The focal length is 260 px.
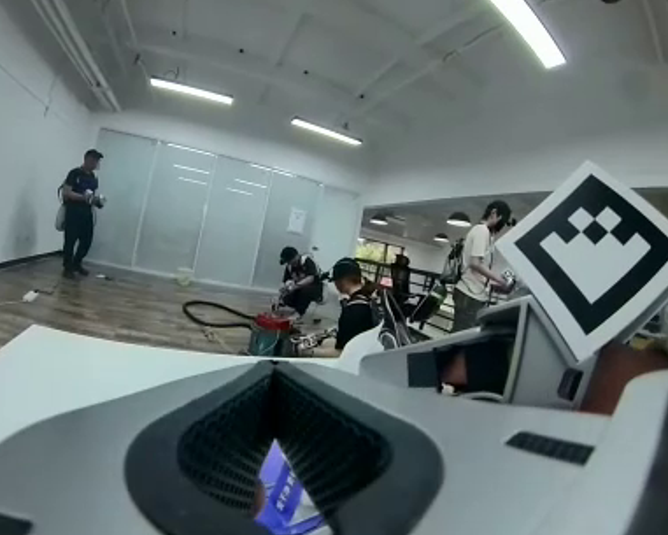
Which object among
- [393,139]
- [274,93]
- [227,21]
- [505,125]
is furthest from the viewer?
[393,139]

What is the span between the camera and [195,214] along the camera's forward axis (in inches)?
155.34

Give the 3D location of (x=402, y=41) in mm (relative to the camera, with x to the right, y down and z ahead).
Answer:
(1000, -2725, 2655)

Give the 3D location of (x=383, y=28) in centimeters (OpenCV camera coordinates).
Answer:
(74.4, -277.1, 248.7)

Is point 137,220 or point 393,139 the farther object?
point 393,139

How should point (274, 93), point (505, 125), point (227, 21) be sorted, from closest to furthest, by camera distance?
point (227, 21) < point (505, 125) < point (274, 93)

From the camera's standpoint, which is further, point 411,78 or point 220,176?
point 220,176

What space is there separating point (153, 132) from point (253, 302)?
336.2 centimetres

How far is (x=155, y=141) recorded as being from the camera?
3.444m

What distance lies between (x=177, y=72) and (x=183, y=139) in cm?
115.2

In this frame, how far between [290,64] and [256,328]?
12.320 ft

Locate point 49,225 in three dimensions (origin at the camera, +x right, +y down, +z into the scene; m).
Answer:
(-3.935, -0.493, 2.356)

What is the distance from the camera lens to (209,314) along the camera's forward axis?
2755mm

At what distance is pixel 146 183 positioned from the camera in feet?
11.401

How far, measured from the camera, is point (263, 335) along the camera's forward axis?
186.1 centimetres

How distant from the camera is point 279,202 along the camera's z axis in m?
4.658

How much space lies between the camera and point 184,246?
12.853ft

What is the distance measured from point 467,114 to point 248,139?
11.936ft

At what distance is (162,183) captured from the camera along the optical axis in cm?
360.6

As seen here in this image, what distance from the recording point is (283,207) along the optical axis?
4708 millimetres

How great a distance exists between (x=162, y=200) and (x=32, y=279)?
2.373 metres

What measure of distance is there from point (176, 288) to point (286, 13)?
3989mm
